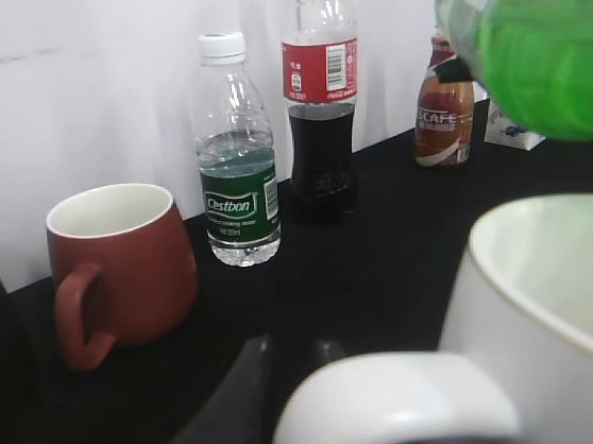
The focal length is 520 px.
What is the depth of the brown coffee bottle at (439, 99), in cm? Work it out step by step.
Actual size ≈ 4.9 cm
Opposite edges: (419, 98), (473, 103)
Apparent size = sqrt((473 - 419)^2 + (103 - 98)^2) = 54 px
Depth = focal length * actual size / apparent size = 520 * 4.9 / 54 = 47.2 cm
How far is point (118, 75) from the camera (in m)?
0.406
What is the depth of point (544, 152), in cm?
54.4
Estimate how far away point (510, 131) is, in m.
0.557
